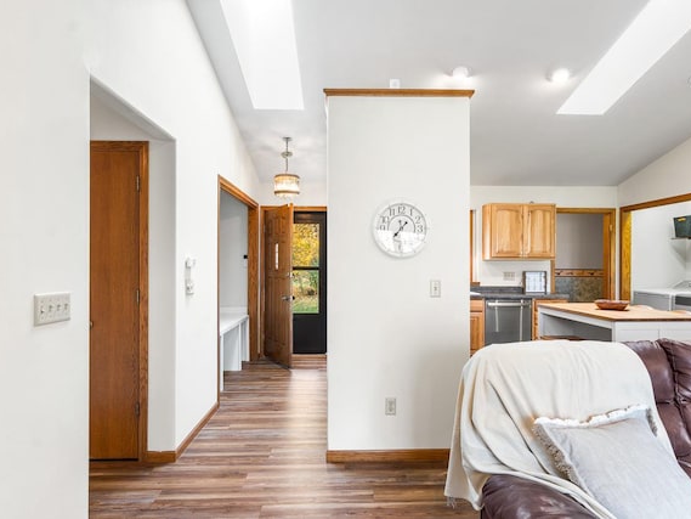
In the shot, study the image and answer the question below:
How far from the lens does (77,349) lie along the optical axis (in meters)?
1.85

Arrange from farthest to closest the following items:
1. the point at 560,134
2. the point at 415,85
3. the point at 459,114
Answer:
the point at 560,134, the point at 415,85, the point at 459,114

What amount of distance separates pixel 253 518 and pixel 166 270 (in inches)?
64.8

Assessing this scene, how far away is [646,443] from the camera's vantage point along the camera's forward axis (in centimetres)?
146

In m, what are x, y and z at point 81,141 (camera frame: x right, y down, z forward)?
(-1.16, -0.52, 1.86)

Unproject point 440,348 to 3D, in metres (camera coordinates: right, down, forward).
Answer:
(0.65, 0.61, 2.83)

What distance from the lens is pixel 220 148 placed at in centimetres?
394

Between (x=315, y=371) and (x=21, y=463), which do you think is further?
(x=315, y=371)

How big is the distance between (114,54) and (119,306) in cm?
158

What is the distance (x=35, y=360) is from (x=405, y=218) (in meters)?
2.10

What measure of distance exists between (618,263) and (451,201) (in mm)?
4408

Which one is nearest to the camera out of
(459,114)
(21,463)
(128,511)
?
(21,463)

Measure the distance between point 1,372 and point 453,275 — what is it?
2.39 metres

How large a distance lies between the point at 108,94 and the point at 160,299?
1.35 meters

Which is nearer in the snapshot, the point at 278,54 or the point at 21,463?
the point at 21,463

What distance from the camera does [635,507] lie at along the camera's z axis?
50.8 inches

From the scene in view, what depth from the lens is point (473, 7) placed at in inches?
121

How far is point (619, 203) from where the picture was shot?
585 centimetres

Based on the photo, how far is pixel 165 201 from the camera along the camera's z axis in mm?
2898

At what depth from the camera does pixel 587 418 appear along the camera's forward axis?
5.24 feet

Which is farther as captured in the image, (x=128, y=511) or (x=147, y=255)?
(x=147, y=255)

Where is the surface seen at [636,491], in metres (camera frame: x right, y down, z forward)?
(0.95, 0.75, 1.32)

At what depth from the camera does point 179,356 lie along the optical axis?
9.74ft
